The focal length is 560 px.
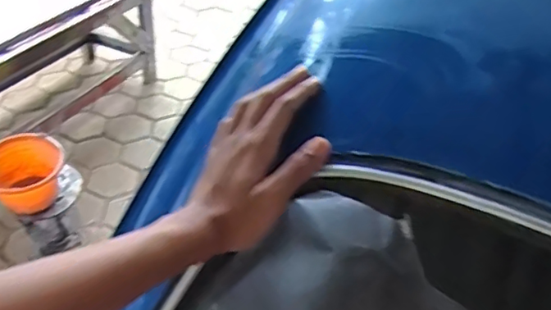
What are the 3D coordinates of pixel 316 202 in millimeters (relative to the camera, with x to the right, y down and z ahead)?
(54, 63, 752)

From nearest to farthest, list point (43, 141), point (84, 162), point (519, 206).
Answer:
point (519, 206), point (43, 141), point (84, 162)

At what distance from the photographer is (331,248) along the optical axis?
67.3cm

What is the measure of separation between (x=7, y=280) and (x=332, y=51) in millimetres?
434

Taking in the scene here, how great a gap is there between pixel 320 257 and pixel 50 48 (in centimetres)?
168.2

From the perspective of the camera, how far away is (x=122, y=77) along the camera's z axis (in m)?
2.414

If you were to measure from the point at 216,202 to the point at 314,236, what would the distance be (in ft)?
0.990

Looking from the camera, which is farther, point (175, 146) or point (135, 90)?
point (135, 90)

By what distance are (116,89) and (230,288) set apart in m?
1.952

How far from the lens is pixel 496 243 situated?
683 mm

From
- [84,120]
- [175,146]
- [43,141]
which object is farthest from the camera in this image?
[84,120]

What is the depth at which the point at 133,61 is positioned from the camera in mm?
2431

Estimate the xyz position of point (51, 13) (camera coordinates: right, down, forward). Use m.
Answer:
(-0.907, -0.573, 2.206)

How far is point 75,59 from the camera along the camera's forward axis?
2.712 meters

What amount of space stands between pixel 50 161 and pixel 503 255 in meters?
1.338

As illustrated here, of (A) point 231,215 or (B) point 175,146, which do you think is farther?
(B) point 175,146

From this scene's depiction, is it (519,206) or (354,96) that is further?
(354,96)

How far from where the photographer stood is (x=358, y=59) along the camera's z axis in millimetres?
652

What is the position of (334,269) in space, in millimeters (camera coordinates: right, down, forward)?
(69, 134, 657)

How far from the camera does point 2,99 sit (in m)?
2.374

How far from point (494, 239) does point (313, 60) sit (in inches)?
12.07

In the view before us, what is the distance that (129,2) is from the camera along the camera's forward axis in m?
2.256

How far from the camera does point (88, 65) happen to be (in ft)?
9.183
